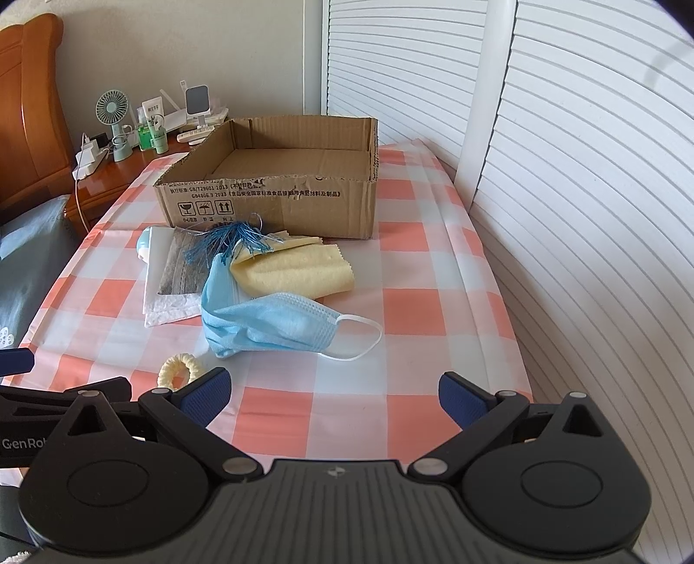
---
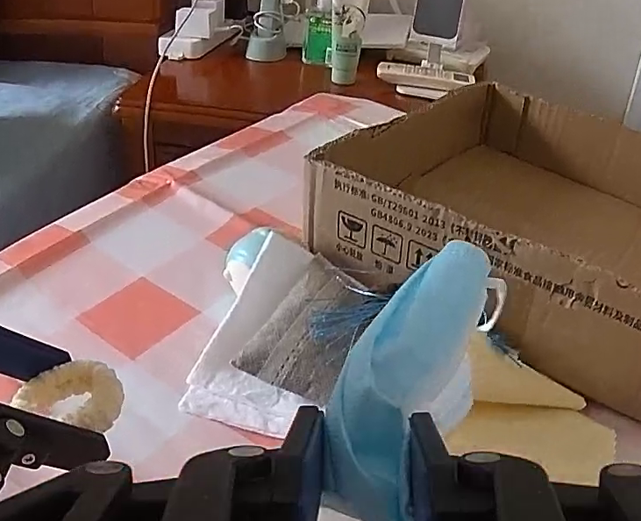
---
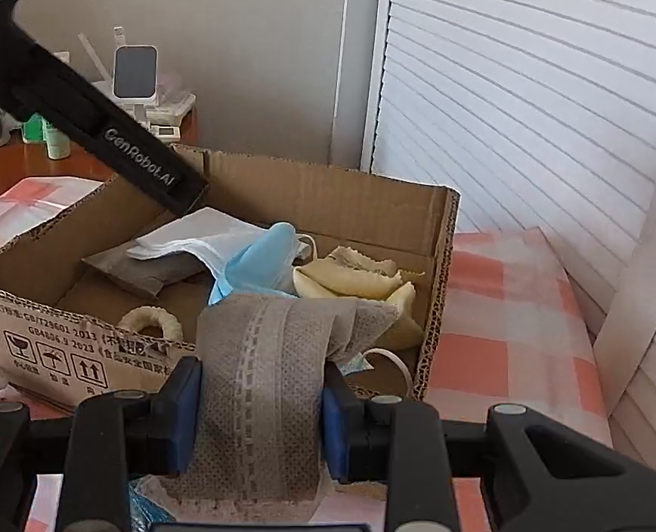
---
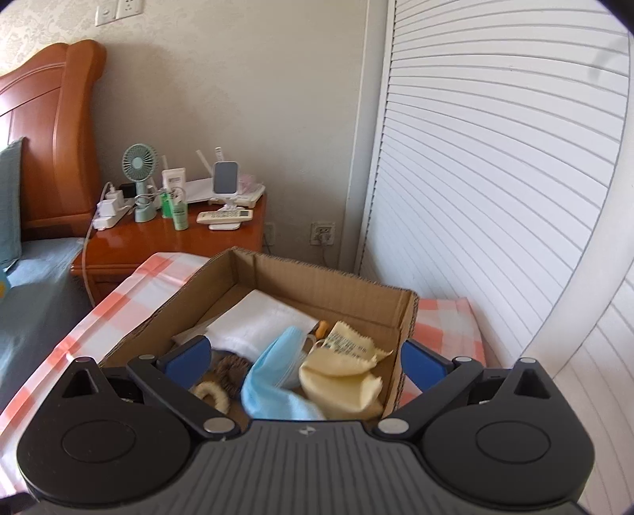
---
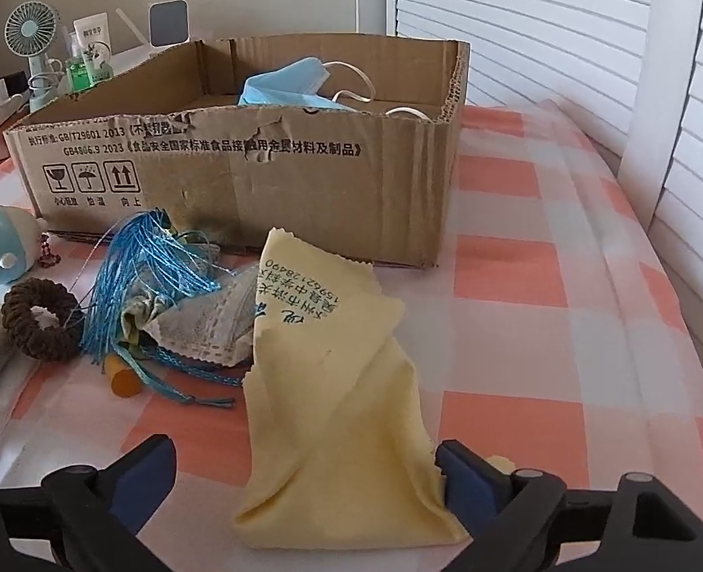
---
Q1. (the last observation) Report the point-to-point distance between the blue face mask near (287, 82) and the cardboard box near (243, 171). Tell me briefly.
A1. Around 117 millimetres, point to point.

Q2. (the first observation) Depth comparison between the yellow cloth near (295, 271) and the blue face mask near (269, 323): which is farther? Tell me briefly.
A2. It's the yellow cloth.

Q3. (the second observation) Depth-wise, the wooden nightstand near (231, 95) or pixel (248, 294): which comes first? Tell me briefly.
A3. Looks like pixel (248, 294).

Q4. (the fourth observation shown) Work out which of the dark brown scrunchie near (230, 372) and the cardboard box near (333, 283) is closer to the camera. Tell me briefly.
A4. The closer one is the dark brown scrunchie.

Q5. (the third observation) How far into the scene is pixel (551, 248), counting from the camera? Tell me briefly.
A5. 524 millimetres from the camera.

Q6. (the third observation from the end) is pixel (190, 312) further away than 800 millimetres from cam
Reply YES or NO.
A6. NO.

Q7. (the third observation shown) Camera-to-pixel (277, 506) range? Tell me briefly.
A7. I'd say 119 millimetres.

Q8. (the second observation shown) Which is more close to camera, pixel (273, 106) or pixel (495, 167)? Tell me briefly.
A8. Pixel (495, 167), by the look of it.

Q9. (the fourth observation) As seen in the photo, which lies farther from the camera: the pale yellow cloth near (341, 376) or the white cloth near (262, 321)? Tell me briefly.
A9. The white cloth.

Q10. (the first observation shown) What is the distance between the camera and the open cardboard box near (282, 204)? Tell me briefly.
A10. Somewhere near 330 millimetres.

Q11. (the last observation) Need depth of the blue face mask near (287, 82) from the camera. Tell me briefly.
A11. Roughly 311 millimetres from the viewpoint.

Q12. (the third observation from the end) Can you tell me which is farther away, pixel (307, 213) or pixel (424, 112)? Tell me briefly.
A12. It's pixel (424, 112).

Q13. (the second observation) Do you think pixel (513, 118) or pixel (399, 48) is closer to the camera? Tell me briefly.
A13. That would be pixel (513, 118).

